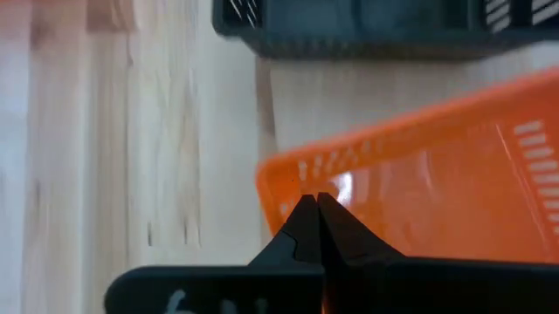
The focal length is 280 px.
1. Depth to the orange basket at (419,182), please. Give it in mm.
about 186mm
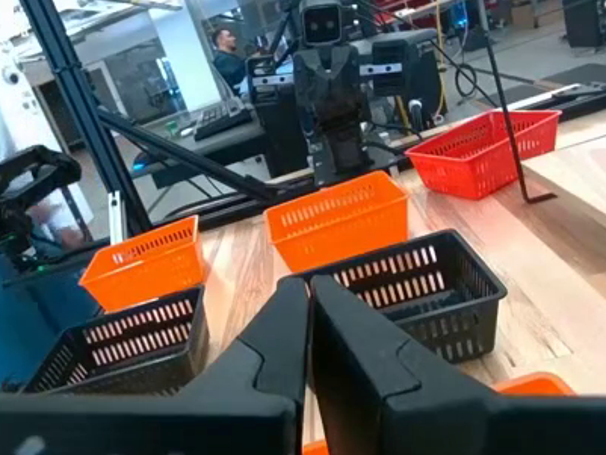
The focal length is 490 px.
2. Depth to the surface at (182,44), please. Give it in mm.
about 3535mm
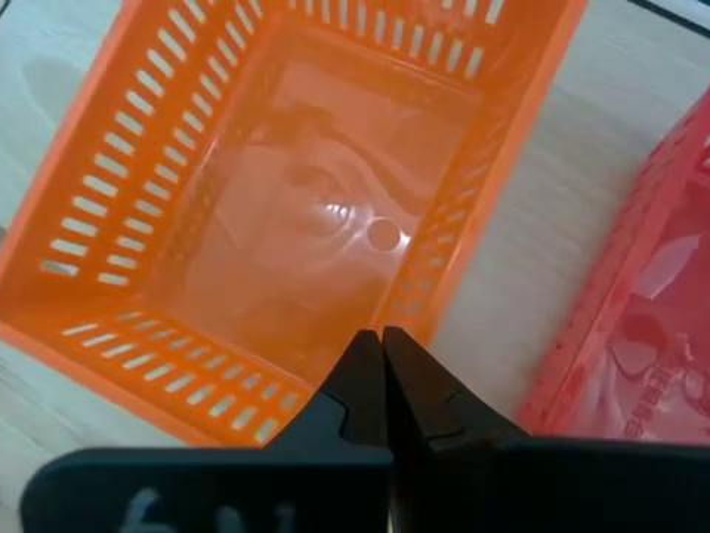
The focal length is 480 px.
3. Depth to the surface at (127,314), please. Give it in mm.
about 169mm
